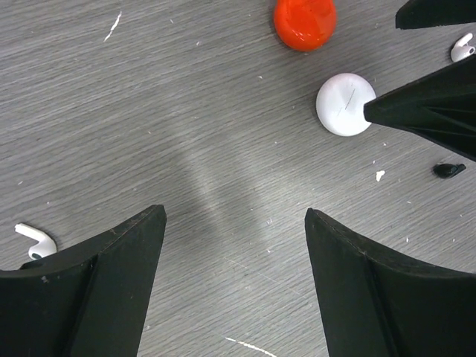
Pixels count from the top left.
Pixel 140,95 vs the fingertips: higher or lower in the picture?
higher

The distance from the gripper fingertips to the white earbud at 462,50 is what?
270 mm

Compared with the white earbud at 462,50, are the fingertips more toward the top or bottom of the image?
bottom

